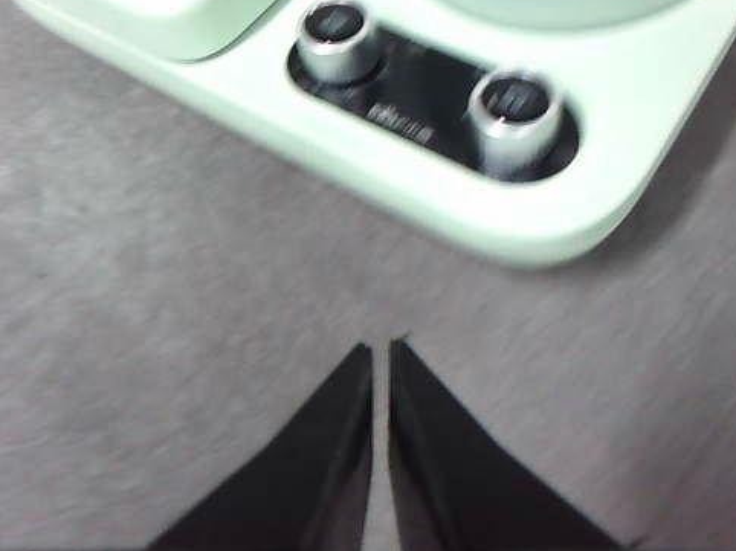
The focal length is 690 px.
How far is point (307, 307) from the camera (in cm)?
30.2
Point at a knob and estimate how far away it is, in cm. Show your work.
Location: (339, 49)
Edge pixels: (319, 5), (356, 80)
Apparent size = √((356 − 319)² + (80 − 5)²) = 84 px
Actual size ≈ 3.6 cm
Depth = focal length × actual size / apparent size = 690 × 3.6 / 84 = 29.6 cm
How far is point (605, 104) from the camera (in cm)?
27.2
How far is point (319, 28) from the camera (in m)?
0.291
